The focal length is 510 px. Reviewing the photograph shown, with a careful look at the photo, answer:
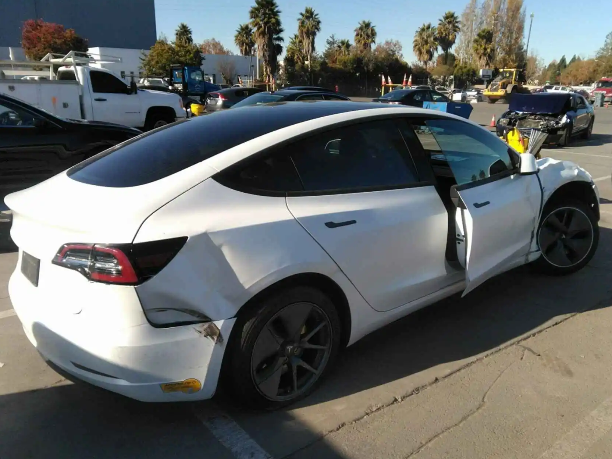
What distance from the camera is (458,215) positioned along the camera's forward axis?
11.2 ft

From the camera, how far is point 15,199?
2944mm

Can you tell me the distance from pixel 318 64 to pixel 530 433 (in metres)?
55.8

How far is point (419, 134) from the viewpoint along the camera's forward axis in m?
3.61

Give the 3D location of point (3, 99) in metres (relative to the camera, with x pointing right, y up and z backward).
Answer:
(-3.96, 1.71, -6.68)

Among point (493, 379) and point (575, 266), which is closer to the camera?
point (493, 379)

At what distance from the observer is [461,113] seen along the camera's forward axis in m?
17.6

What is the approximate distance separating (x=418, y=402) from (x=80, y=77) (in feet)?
38.9

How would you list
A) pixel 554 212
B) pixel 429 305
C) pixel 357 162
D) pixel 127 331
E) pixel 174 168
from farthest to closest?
1. pixel 554 212
2. pixel 429 305
3. pixel 357 162
4. pixel 174 168
5. pixel 127 331

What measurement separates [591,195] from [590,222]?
0.83ft

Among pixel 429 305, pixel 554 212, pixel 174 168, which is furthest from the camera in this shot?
pixel 554 212

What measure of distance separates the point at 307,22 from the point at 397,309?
58.3 metres

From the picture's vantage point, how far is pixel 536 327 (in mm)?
3885

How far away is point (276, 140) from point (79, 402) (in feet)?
6.11

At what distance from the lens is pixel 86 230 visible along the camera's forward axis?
230 cm

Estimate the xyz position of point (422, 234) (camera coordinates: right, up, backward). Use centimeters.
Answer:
(74, -3, -324)

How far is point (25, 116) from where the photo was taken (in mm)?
6893

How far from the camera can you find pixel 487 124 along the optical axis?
23080 mm

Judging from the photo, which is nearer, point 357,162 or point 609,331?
point 357,162

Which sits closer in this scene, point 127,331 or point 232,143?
point 127,331

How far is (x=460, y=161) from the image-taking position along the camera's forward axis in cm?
398

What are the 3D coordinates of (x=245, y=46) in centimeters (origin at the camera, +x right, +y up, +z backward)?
(-708, 2156, -6036)

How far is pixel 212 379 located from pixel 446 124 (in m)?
2.51
